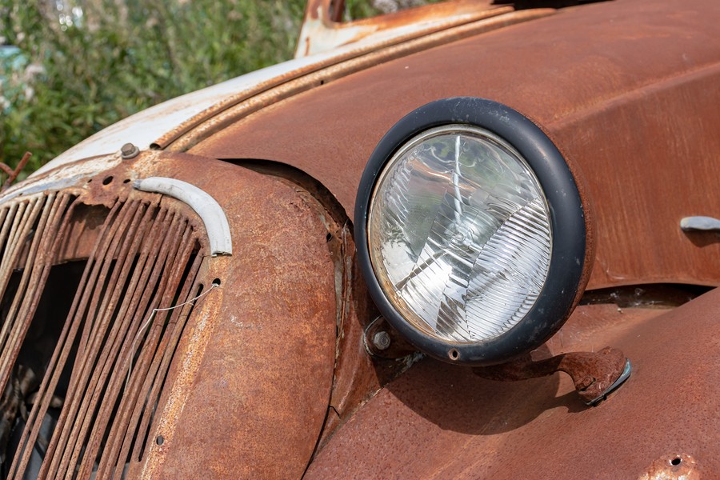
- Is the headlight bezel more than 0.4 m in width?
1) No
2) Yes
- 1
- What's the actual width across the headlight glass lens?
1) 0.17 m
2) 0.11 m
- 1
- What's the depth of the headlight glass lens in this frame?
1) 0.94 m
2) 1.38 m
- 1
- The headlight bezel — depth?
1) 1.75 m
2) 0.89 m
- 2
